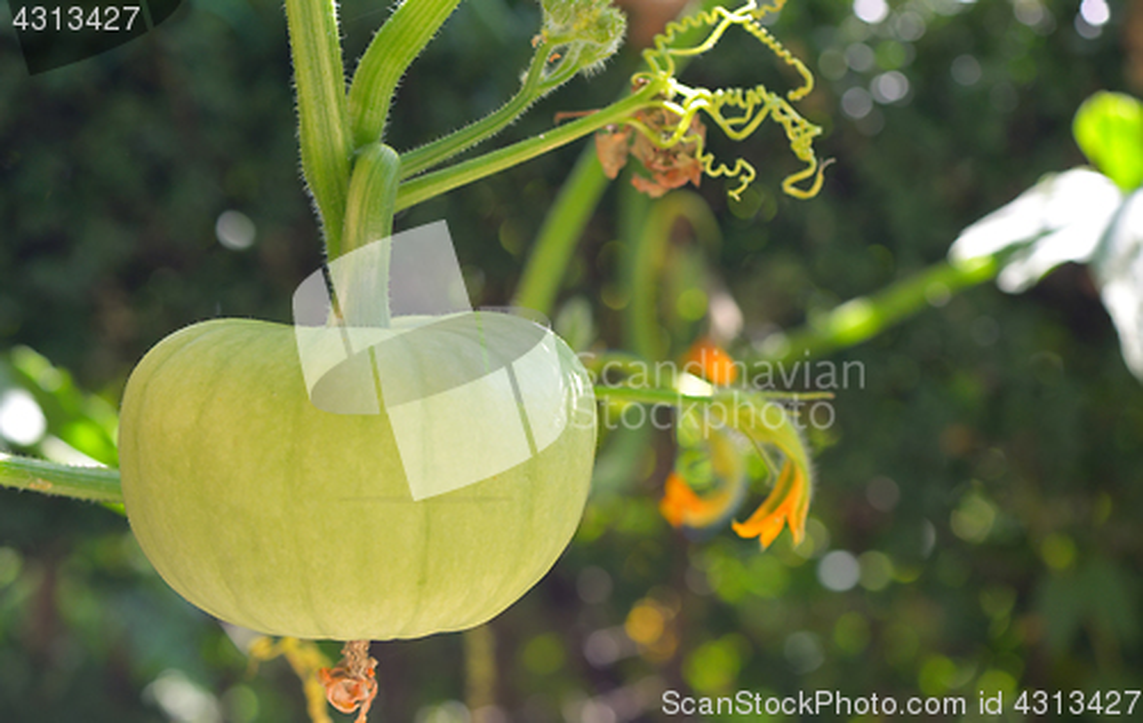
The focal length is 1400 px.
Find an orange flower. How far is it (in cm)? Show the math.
Location: (780, 509)
Edge pixels: (760, 541), (805, 477)
Apparent size = sqrt((805 - 760)^2 + (541 - 477)^2) = 78 px
True size ≈ 3.3 cm
Distance from the camera = focal length * true size / apparent size = 1400 * 3.3 / 78 = 59.2 cm
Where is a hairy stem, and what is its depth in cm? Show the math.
Location: (520, 152)
Edge pixels: (398, 200), (659, 90)
Apparent size = sqrt((659 - 398)^2 + (200 - 90)^2) = 283 px
True size ≈ 9.9 cm
Distance from the camera = focal length * true size / apparent size = 1400 * 9.9 / 283 = 49.0 cm
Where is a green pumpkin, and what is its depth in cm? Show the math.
Location: (325, 499)
Edge pixels: (120, 445), (558, 554)
Apparent size = sqrt((558 - 120)^2 + (554 - 445)^2) = 451 px
True size ≈ 14.9 cm
Distance from the camera = focal length * true size / apparent size = 1400 * 14.9 / 451 = 46.3 cm
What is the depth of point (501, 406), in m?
0.468
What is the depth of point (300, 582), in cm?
45.7
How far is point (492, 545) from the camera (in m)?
0.467
